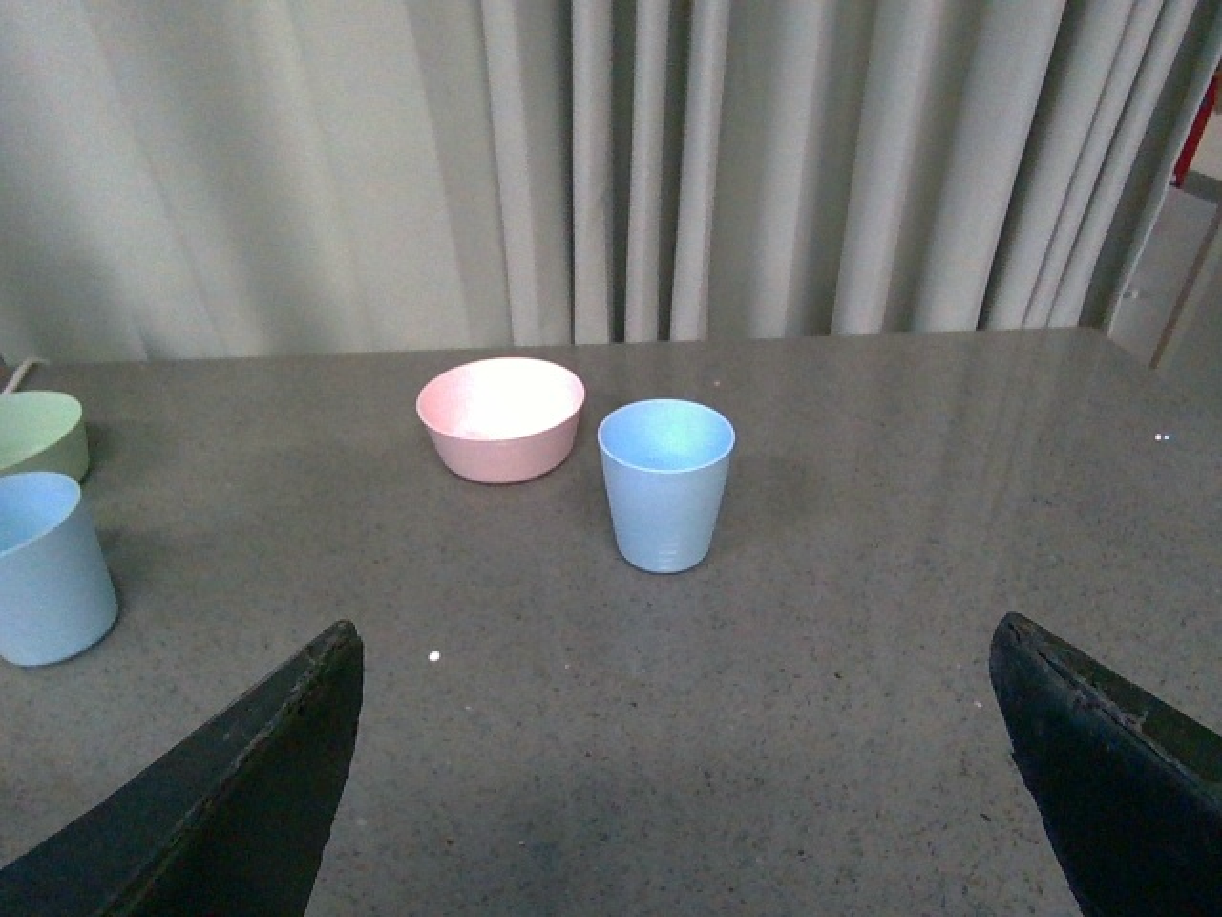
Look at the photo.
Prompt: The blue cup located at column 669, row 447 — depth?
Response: Somewhere near 46.6 centimetres.

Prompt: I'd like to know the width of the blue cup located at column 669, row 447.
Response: It's about 6.5 centimetres across.

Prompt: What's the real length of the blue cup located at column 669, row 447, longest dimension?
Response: Approximately 10.2 centimetres.

